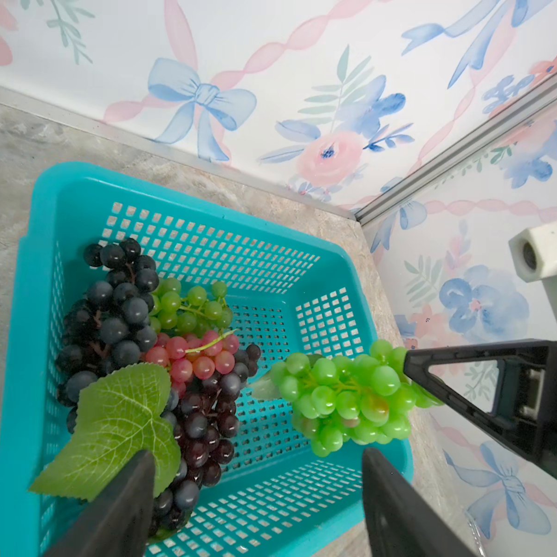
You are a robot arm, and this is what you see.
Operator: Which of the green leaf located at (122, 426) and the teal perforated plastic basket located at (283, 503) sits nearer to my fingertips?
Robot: the green leaf
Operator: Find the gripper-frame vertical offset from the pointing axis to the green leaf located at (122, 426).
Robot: down by 51 mm
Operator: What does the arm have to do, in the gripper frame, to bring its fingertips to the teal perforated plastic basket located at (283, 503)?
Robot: right by 19 mm, then down by 183 mm, then forward by 93 mm
